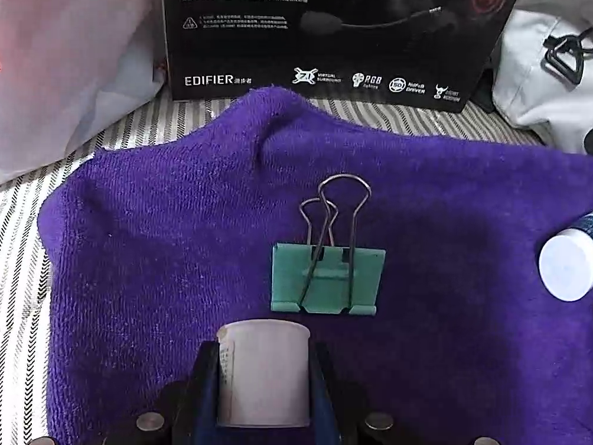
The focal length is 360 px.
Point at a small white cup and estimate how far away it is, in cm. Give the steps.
Position in the image: (263, 355)
Opposite edges: (220, 373), (308, 373)
Size in pixels = 308 − 220 = 88 px
Actual size ≈ 2.6 cm
Distance from the camera = focal length × actual size / size in pixels = 360 × 2.6 / 88 = 10.6 cm
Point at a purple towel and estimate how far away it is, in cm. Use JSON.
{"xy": [157, 240], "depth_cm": 13.6}
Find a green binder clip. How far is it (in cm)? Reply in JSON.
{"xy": [319, 278], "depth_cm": 13.1}
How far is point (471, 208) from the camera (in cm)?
17.0
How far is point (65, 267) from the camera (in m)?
0.109
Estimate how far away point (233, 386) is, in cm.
9.8
